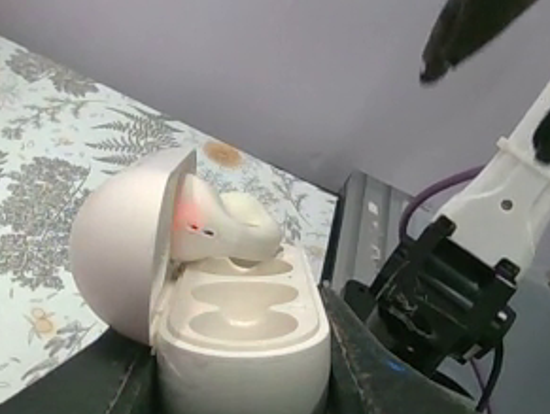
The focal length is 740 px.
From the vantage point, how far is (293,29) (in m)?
0.726

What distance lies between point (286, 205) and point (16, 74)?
28.2 centimetres

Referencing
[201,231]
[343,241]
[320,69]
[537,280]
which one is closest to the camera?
[201,231]

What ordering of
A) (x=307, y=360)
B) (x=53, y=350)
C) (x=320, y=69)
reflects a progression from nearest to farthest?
1. (x=307, y=360)
2. (x=53, y=350)
3. (x=320, y=69)

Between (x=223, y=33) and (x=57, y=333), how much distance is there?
37.9 centimetres

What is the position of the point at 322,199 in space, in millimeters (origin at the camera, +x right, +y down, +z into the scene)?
(47, -7, 741)

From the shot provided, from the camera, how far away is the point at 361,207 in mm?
752

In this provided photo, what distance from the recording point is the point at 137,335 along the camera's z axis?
0.352 ft

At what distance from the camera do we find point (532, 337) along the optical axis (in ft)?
2.324

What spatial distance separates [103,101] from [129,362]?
0.645m

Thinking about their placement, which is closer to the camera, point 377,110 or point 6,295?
point 6,295

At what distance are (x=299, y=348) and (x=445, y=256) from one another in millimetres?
385

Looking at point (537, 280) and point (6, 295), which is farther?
point (537, 280)

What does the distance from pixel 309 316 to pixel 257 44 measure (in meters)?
0.658

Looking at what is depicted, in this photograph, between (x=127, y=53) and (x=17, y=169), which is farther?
(x=127, y=53)

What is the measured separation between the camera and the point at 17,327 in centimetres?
46.3

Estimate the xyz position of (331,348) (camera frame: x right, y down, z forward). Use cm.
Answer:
(0.8, 2.1, 10.9)

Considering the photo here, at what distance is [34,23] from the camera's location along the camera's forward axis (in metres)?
0.766

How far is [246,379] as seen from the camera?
0.301 feet

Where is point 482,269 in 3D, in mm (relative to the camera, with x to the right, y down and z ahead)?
(128, 39, 461)

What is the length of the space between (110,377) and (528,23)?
67.6 centimetres

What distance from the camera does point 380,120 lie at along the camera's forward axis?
0.762 metres

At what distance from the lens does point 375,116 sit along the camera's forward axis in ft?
2.495
